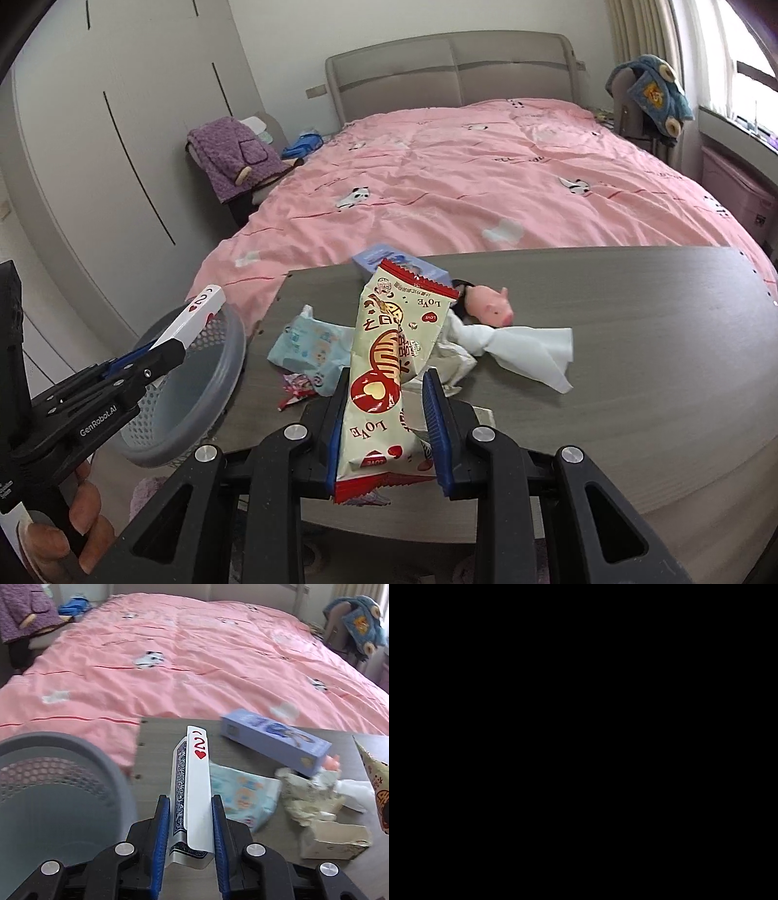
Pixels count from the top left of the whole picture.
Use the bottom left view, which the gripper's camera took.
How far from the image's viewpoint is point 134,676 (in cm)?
60.9

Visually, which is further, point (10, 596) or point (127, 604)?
point (127, 604)

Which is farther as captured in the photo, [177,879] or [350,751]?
[350,751]

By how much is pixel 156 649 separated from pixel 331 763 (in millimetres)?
646

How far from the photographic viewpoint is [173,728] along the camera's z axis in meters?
0.355

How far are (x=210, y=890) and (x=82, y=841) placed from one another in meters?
0.310

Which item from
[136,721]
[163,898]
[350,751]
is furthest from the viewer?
[136,721]

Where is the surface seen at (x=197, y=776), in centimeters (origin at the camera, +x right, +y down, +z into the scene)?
(0.2, 1.8, 12.5)

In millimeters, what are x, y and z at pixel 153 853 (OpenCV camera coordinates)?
(-14, 38, 75)

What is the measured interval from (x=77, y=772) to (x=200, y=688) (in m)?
0.389

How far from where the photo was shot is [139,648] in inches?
29.76

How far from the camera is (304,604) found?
2034mm

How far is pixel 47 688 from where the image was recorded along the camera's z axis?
527mm

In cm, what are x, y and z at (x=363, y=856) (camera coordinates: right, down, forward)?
(21.5, 14.2, 22.3)

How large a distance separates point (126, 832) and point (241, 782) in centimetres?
12.8

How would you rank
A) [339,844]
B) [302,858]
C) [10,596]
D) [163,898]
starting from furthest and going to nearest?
[10,596] → [302,858] → [339,844] → [163,898]

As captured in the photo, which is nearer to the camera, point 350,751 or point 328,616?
point 350,751

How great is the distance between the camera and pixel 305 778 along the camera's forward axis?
10.59 inches

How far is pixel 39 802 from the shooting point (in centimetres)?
32.2

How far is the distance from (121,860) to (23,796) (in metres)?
0.337

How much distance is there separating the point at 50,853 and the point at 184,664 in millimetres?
605

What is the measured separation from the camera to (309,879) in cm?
6.6

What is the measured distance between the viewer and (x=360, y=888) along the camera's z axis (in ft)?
0.625
